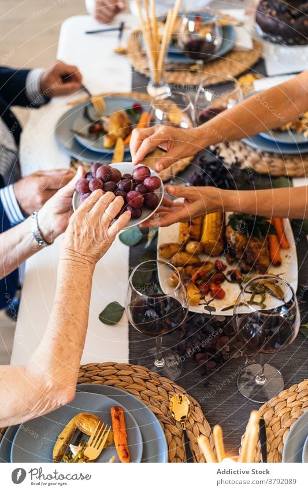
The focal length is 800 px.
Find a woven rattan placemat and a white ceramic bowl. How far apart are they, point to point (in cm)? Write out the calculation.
Woven rattan placemat: pixel (155, 401), depth ≈ 127.4 cm
White ceramic bowl: pixel (145, 210), depth ≈ 139.9 cm
Difference in the image plane ≈ 31.1 cm
Depth difference = 139.9 − 127.4 = 12.5 cm
Distance = √(difference in the image plane² + depth difference²) = √(31.1² + 12.5²) = 33.5 cm
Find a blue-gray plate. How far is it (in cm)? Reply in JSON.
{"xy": [55, 423], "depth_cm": 124.3}
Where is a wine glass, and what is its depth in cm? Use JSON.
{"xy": [264, 331], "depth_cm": 124.3}
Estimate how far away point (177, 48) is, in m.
1.99
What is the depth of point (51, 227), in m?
1.50
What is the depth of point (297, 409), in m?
1.25
